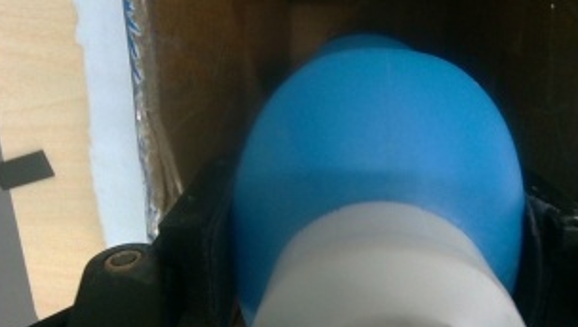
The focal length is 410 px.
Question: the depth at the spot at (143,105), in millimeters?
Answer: approx. 91 mm

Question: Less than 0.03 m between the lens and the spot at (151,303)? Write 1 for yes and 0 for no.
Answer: 0

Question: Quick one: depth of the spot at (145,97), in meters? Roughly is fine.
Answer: approx. 0.09 m

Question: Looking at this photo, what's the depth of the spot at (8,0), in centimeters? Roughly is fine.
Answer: approx. 28 cm

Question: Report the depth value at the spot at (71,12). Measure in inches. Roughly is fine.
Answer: approx. 11 in

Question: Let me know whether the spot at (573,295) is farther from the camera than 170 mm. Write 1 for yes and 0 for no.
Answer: 0

